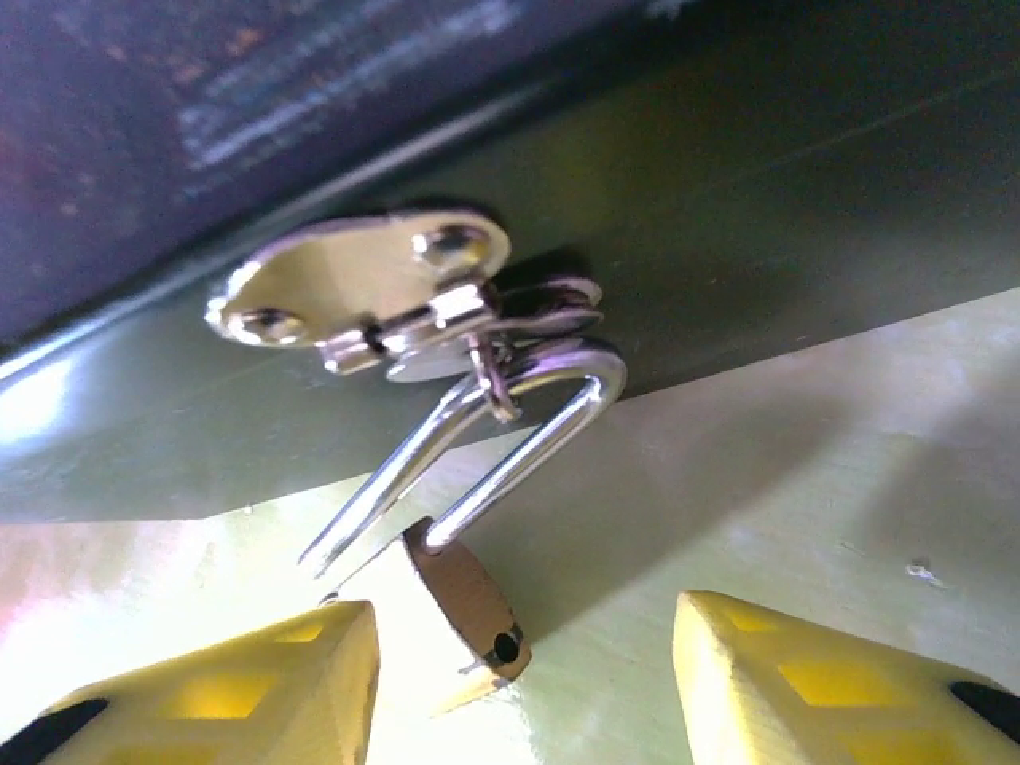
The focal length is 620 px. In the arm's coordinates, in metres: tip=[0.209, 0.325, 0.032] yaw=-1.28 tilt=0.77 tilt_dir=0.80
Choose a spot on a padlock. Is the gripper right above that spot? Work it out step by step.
Padlock: pixel (462, 608)
Going straight down, the gripper lands at: (576, 608)
Gap right in the image ≈ -0.013 m
Gap up in the image ≈ 0.001 m
Image right, in the arm's axes = (cos(yaw), sin(yaw)) = (cos(-1.28), sin(-1.28)) = (0.287, -0.958)
Image up, in the arm's axes = (-sin(yaw), cos(yaw)) = (0.958, 0.287)
Move = gap right × image right + gap up × image up = -0.013 × (0.287, -0.958) + 0.001 × (0.958, 0.287) = (-0.003, 0.013) m
Target = tip + move = (0.209, 0.325) + (-0.003, 0.013) = (0.206, 0.338) m
Distance to move = √((-0.003)² + 0.013²) = 0.013 m
Lined up (within 0.02 m)? 0.013 < 0.02, so yes
